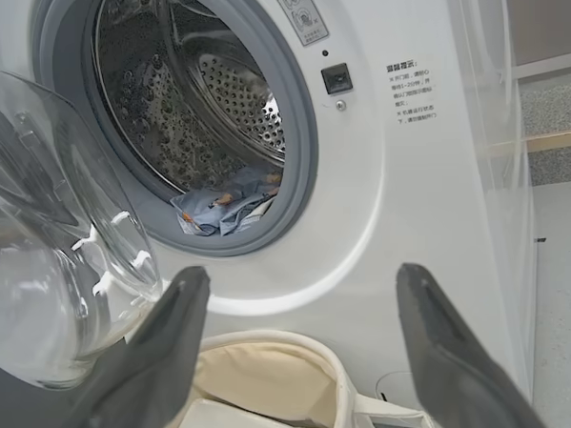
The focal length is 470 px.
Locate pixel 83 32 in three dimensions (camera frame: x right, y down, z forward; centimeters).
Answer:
(-23.0, -20.6, 53.7)

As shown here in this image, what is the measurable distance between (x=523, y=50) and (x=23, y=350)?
1.170 metres

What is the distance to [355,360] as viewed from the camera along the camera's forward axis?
549 millimetres

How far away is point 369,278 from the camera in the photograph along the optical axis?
468 millimetres

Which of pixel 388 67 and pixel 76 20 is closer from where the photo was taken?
pixel 388 67

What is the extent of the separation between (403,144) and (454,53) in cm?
7.8

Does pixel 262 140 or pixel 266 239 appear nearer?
pixel 266 239

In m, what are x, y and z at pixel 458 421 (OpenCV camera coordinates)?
(0.027, 0.032, 0.072)

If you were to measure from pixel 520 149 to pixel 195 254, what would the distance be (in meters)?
0.468

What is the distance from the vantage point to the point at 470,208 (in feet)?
1.249

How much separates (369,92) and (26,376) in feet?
1.134

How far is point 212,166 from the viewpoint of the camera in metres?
0.826

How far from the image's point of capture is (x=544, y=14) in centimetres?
104.7

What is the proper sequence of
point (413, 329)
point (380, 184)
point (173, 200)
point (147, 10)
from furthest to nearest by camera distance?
point (147, 10) > point (173, 200) > point (380, 184) > point (413, 329)

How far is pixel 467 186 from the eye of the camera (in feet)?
1.218

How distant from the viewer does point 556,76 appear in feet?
3.472

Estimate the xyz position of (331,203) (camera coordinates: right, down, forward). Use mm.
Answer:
(45, -10, 463)

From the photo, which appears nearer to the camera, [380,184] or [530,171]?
[380,184]

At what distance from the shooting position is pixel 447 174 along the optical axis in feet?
1.225

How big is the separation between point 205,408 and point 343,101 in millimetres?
442

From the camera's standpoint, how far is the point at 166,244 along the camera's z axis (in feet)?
1.978

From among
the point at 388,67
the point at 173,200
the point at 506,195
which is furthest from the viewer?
the point at 173,200

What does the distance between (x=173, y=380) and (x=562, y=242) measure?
34.72 inches
